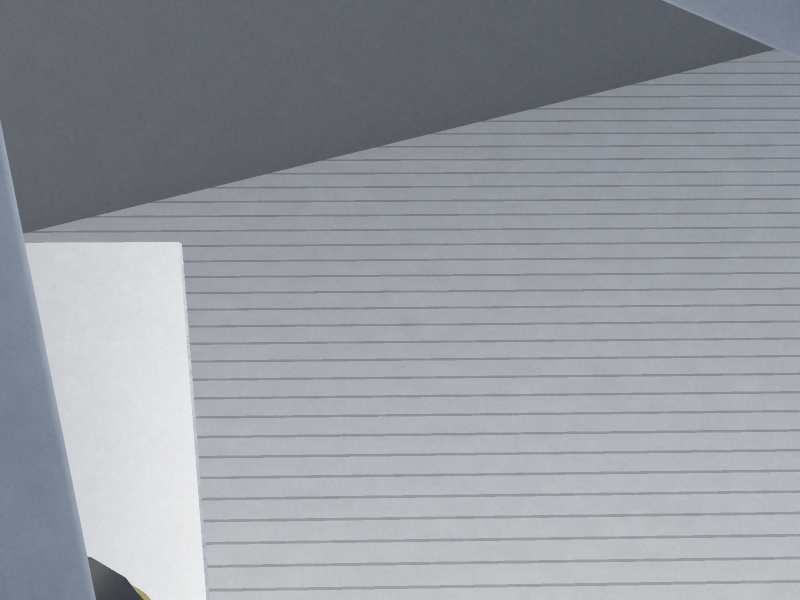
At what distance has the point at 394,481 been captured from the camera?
12.810ft

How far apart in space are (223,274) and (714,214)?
711 millimetres

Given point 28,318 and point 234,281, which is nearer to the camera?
point 28,318

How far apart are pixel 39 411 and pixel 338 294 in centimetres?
307.4

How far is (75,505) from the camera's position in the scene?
1390 mm

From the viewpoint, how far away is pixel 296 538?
376.0cm

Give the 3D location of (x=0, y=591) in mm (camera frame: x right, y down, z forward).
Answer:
(-157, 115, 1371)

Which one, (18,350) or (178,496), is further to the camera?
(178,496)

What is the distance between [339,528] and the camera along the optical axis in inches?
149.06

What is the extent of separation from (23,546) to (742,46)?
4130 millimetres

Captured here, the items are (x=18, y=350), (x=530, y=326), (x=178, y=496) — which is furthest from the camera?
(x=530, y=326)

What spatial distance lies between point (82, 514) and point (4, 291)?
22.79 inches

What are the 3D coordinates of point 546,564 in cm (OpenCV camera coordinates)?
(15.6, 28.2, 371.6)

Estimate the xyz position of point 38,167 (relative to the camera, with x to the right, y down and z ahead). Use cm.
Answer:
(-47.7, -17.5, 459.4)

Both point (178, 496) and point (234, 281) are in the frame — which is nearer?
point (178, 496)

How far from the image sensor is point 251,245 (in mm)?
4591

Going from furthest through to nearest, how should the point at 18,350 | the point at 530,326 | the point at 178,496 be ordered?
the point at 530,326 > the point at 178,496 > the point at 18,350

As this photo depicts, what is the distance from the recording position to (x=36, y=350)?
135.9 centimetres

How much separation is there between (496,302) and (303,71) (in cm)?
58.8

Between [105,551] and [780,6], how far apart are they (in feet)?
2.447

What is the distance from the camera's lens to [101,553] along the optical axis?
1.862m

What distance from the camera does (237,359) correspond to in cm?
422.5

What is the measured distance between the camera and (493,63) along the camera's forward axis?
5.075 metres
